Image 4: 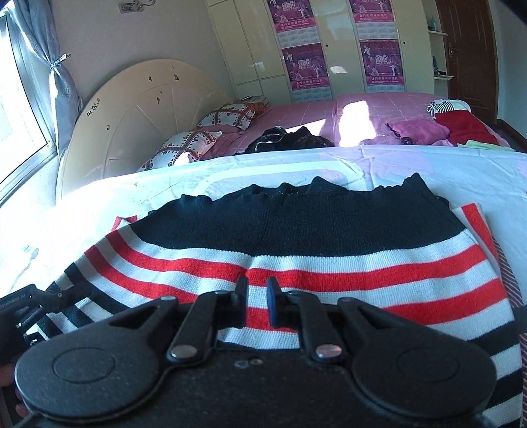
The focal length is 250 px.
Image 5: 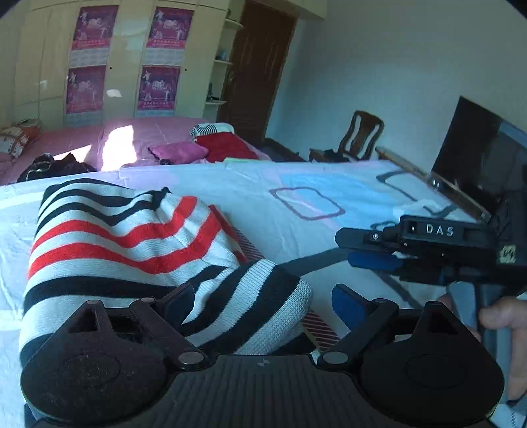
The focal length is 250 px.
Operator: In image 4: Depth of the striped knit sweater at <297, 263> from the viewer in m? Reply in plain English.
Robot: Along the camera's viewing axis, the striped knit sweater at <297, 263> is 0.190 m out.
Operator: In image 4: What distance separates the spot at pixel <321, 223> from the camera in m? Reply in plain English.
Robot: Measured from the camera, the spot at pixel <321, 223> is 0.230 m away.
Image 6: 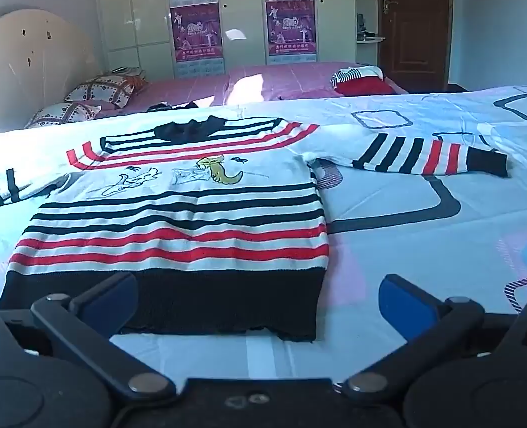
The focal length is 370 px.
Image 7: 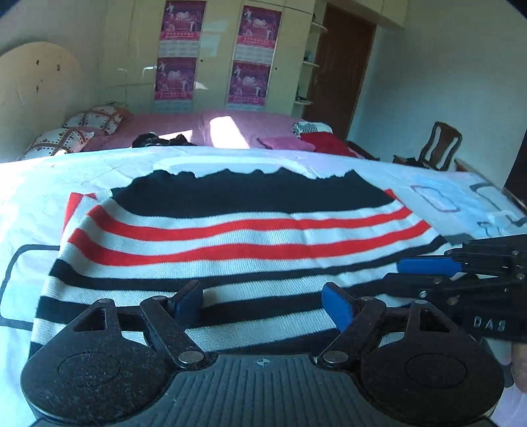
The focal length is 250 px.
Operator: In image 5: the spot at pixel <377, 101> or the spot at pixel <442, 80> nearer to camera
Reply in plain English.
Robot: For the spot at pixel <377, 101> versus the spot at pixel <442, 80>, closer to the camera is the spot at pixel <442, 80>.
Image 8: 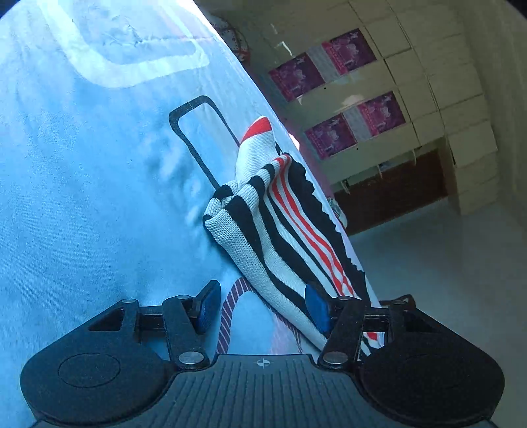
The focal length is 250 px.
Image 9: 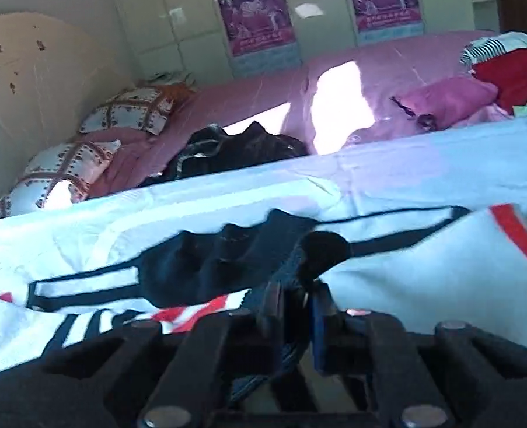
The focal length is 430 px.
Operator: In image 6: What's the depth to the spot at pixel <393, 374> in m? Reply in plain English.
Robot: The spot at pixel <393, 374> appears at a camera distance of 0.063 m.
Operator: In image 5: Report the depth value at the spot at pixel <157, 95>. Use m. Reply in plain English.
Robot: The camera sees the spot at pixel <157, 95> at a depth of 2.018 m.
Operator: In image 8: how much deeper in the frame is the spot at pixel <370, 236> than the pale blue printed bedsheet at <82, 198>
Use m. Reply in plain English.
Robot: The spot at pixel <370, 236> is farther from the camera than the pale blue printed bedsheet at <82, 198> by 3.611 m.
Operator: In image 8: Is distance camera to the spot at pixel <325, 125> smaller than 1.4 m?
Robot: no
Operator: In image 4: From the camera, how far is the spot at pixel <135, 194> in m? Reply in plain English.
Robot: The spot at pixel <135, 194> sits 0.450 m from the camera.
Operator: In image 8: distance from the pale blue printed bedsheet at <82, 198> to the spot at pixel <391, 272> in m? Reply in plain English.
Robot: The 3D distance between the pale blue printed bedsheet at <82, 198> and the spot at pixel <391, 272> comes to 3.462 m.
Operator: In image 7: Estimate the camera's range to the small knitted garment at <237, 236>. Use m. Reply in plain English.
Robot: The camera sees the small knitted garment at <237, 236> at a depth of 0.217 m.
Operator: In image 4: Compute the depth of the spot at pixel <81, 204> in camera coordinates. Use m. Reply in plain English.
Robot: The camera is separated from the spot at pixel <81, 204> by 0.526 m.
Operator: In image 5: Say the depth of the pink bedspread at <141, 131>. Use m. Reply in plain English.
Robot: The z-distance from the camera to the pink bedspread at <141, 131> is 1.381 m.
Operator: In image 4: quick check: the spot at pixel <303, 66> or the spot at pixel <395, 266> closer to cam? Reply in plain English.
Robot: Of the spot at pixel <303, 66> and the spot at pixel <395, 266>, the shallower in depth is the spot at pixel <395, 266>.
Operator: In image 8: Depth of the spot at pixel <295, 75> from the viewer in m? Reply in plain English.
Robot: From where the picture was taken, the spot at pixel <295, 75> is about 2.142 m away.
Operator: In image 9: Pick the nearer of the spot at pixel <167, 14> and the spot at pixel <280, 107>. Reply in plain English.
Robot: Of the spot at pixel <167, 14> and the spot at pixel <280, 107>, the shallower in depth is the spot at pixel <280, 107>.
